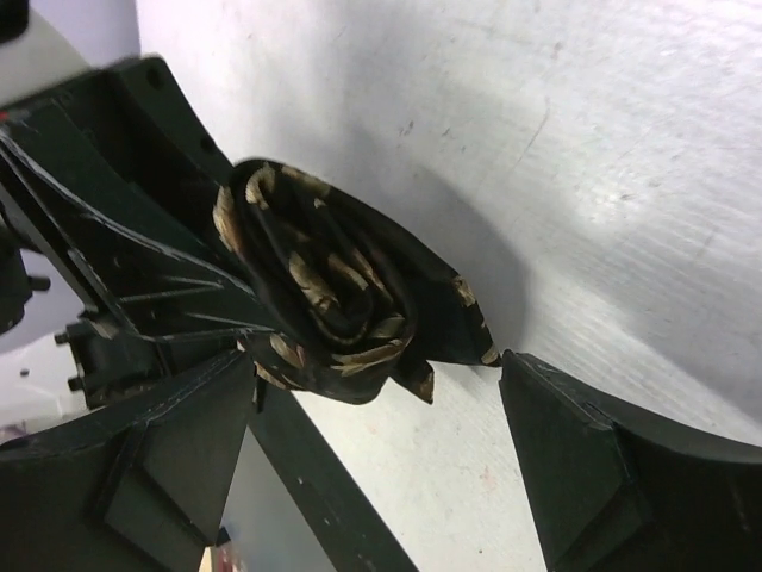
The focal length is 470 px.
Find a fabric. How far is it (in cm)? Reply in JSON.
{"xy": [366, 304], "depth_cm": 16.0}
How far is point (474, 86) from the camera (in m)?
0.189
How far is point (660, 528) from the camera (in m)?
0.067
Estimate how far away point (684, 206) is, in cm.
13.8
